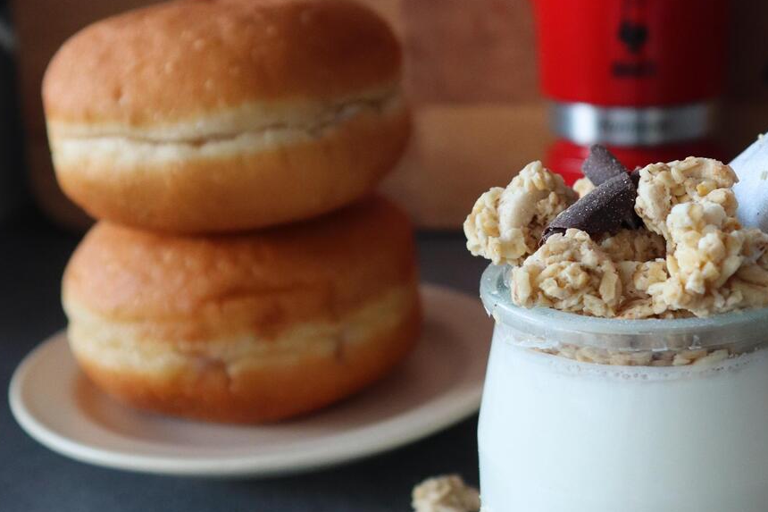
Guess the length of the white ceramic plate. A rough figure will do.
Maybe 5 inches.
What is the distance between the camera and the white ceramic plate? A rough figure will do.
Somewhere near 21 inches.
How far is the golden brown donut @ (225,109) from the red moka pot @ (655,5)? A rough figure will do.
7 inches
